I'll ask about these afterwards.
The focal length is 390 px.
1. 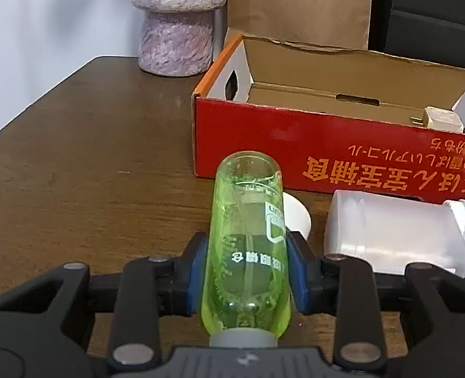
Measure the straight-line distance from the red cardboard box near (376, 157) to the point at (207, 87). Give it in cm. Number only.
14.2
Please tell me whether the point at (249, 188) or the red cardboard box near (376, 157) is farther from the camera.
red cardboard box near (376, 157)
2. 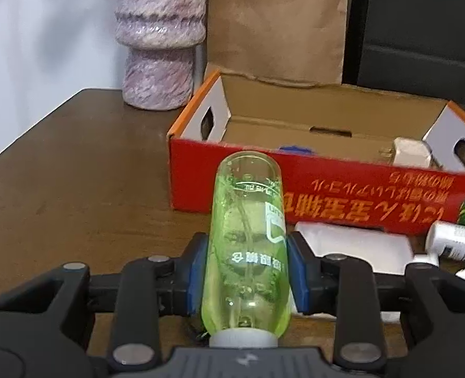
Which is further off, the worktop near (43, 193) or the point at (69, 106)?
point at (69, 106)
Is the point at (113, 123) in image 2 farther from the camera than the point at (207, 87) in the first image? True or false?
true
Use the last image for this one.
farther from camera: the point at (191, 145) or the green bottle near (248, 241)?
point at (191, 145)
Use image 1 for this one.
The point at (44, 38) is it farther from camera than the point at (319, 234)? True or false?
true
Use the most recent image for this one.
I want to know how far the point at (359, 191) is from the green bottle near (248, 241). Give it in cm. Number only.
19.8
